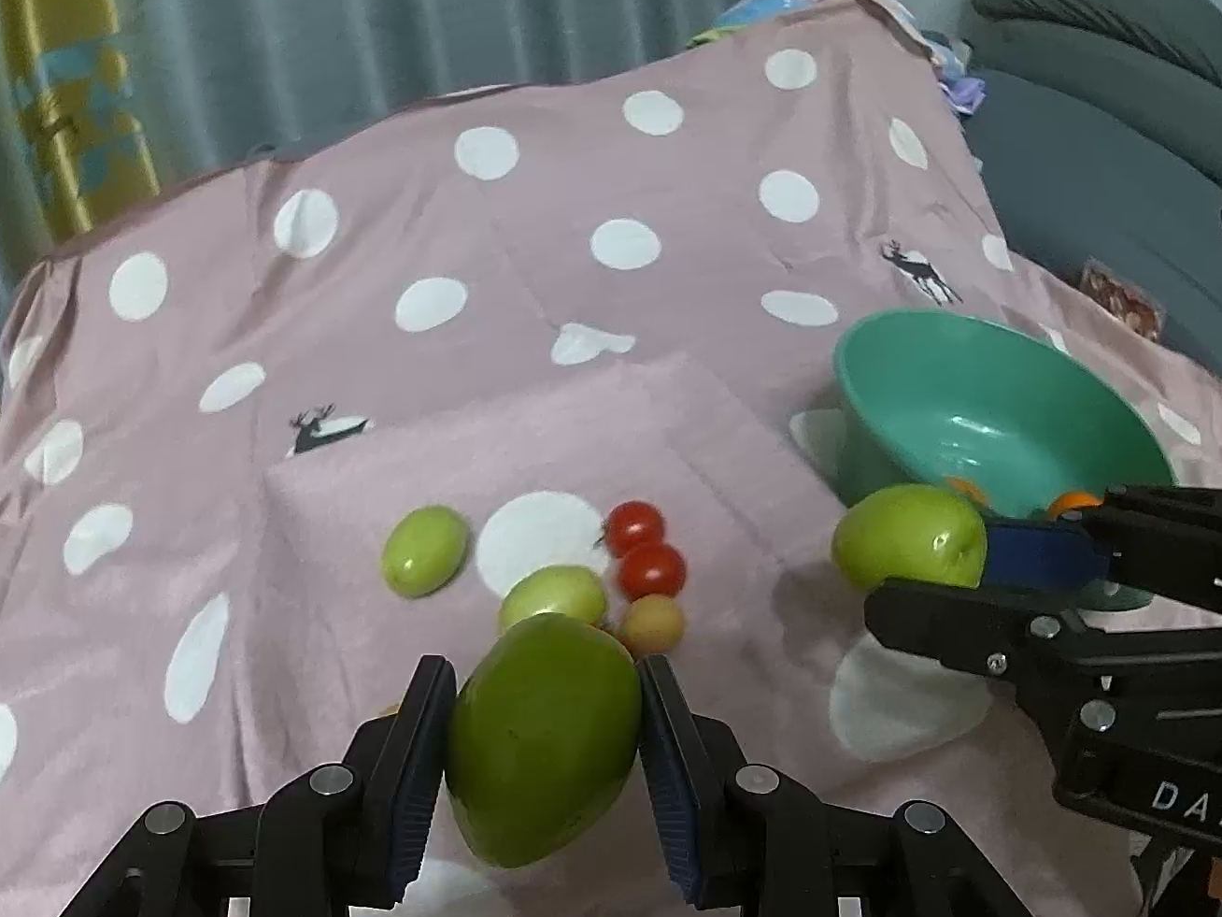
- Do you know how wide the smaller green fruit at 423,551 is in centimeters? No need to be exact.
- about 4 centimeters
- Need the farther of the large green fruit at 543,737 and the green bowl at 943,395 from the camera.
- the green bowl
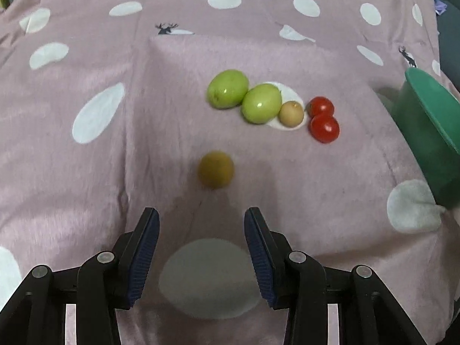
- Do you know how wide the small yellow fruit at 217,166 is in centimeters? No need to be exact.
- about 3 centimeters
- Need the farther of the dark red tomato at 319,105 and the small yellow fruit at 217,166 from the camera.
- the dark red tomato
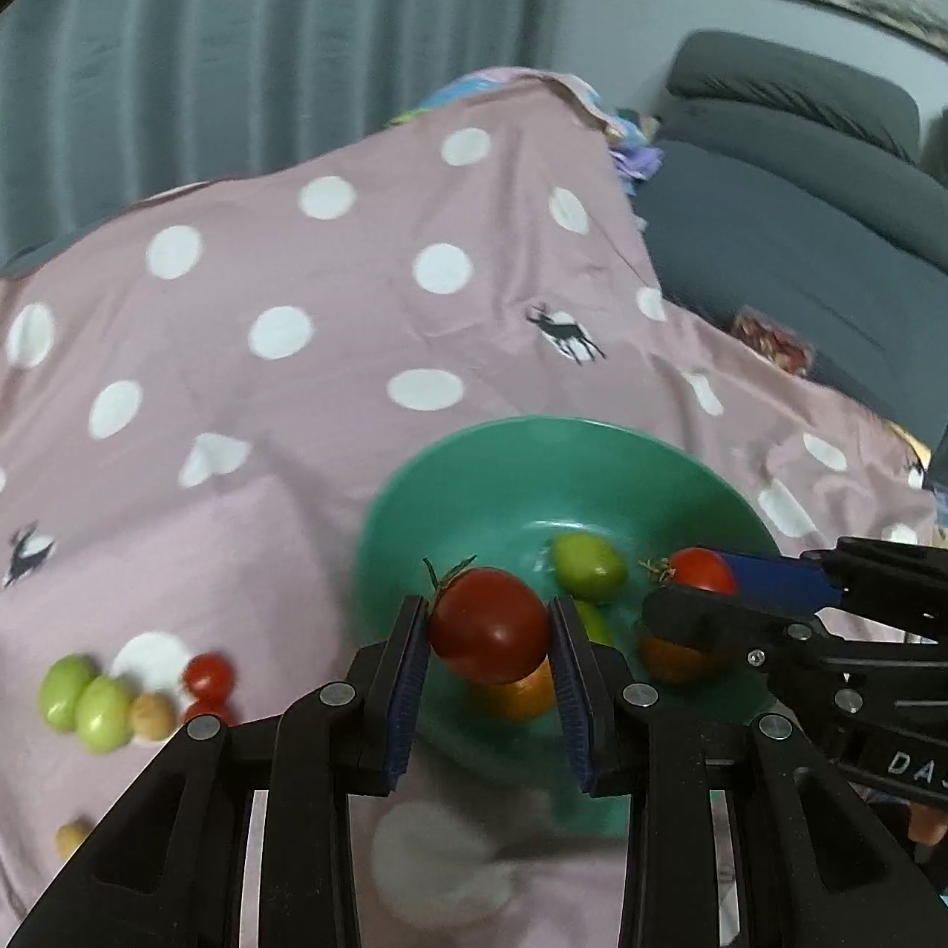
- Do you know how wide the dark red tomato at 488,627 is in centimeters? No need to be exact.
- about 3 centimeters
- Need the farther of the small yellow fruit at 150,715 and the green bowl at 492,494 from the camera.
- the green bowl
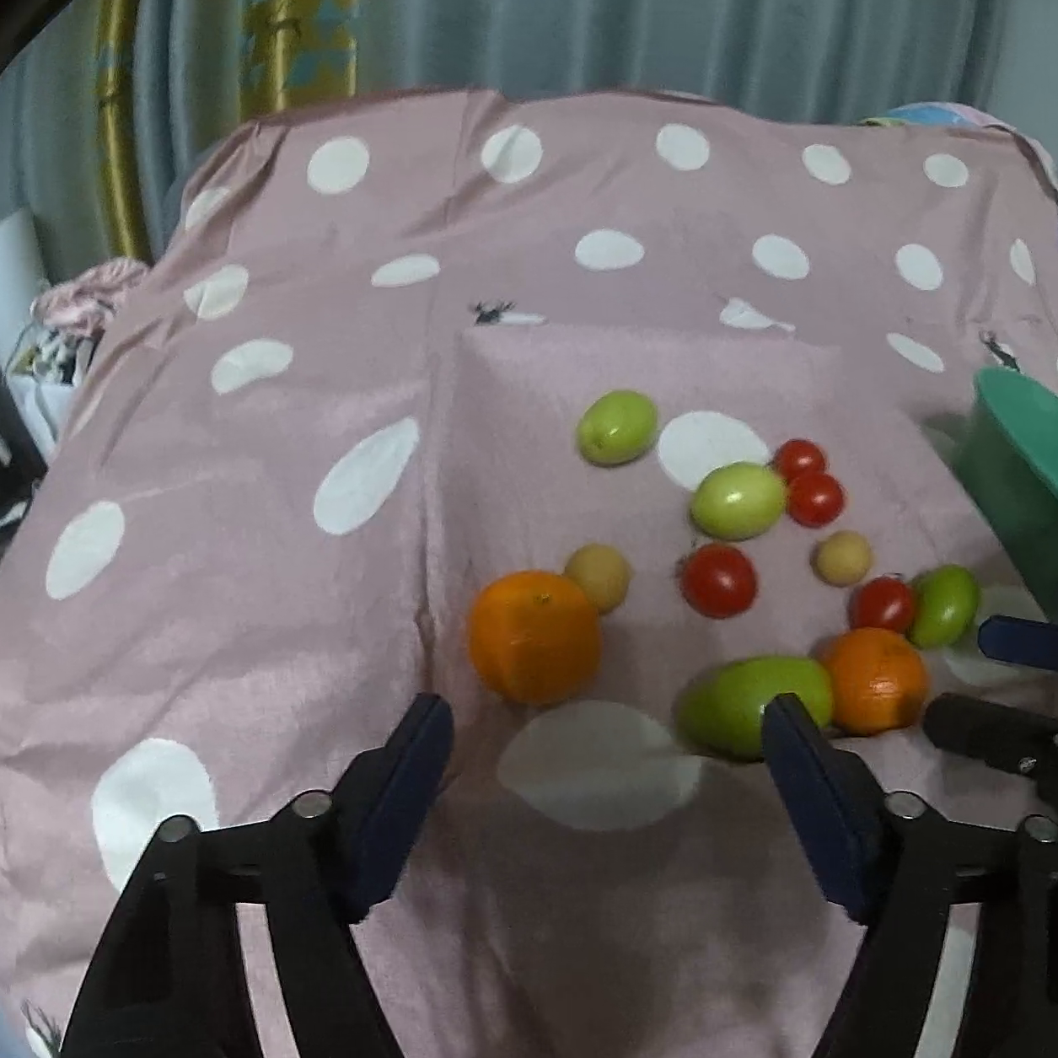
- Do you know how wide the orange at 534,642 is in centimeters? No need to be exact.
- about 4 centimeters
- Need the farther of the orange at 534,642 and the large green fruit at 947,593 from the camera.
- the large green fruit
